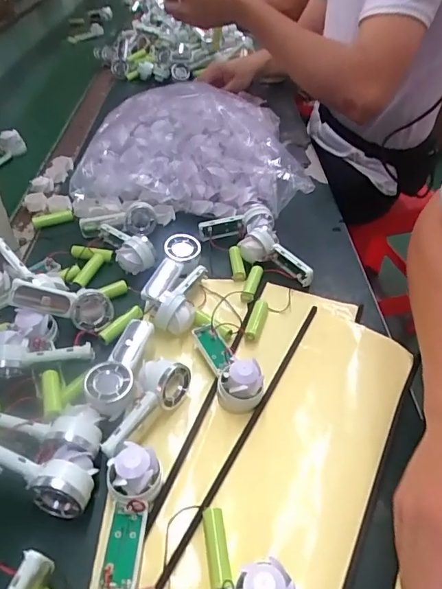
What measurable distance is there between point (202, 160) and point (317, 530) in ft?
1.459

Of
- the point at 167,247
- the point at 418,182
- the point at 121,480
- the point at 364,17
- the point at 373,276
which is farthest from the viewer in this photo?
the point at 373,276

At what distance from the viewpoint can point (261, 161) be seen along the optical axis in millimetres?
599

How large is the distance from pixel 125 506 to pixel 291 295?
0.894 feet

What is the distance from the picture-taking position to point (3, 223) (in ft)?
1.556

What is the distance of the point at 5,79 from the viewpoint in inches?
45.70

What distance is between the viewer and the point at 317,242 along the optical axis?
56.3cm

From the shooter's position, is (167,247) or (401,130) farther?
(401,130)

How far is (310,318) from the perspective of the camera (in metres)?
0.463

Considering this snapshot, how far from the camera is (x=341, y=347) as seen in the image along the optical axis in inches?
17.51

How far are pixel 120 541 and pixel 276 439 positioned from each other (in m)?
0.143

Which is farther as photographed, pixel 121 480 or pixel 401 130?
pixel 401 130

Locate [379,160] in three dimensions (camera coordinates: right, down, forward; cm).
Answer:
(33.3, -28.0, 94.6)

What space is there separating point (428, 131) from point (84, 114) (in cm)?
69.7

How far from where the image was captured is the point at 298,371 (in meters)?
0.420

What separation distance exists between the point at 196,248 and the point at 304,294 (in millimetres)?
129

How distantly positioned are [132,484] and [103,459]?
37 millimetres

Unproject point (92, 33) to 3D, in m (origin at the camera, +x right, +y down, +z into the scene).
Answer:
(-0.333, -0.674, 1.168)

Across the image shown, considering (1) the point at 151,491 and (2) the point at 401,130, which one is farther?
(2) the point at 401,130

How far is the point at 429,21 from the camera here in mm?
685

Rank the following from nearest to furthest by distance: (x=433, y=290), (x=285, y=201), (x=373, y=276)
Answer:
(x=433, y=290)
(x=285, y=201)
(x=373, y=276)

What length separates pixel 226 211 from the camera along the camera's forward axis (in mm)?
590

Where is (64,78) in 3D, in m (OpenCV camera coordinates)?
(-0.398, -0.548, 1.146)
